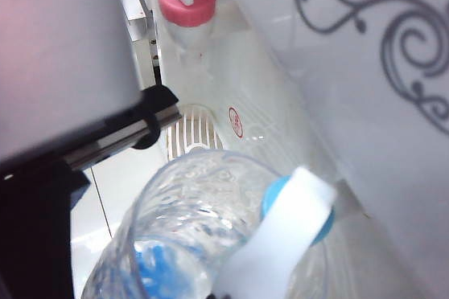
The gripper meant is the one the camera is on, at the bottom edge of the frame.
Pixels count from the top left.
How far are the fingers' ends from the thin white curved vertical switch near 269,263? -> about 0.7 inches
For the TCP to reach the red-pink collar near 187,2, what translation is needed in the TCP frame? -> 0.7 inches to the left, 2.2 inches up, 3.9 inches forward
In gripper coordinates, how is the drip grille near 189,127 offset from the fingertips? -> 2.2 inches to the left, 3.2 inches down, 9.9 inches forward
